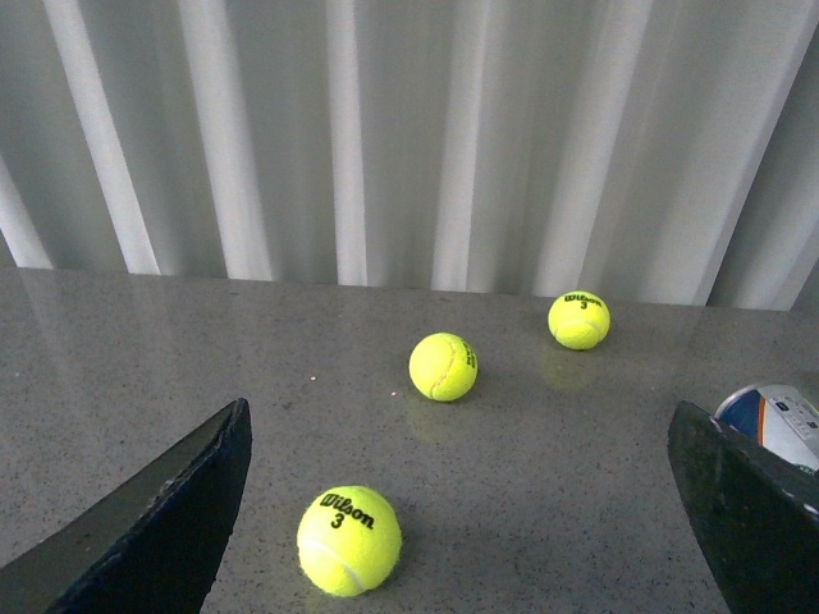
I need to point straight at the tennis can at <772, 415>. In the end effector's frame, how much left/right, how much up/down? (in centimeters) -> 21.6 cm right, then 14.1 cm down
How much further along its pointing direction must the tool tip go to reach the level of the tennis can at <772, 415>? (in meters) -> 0.162 m
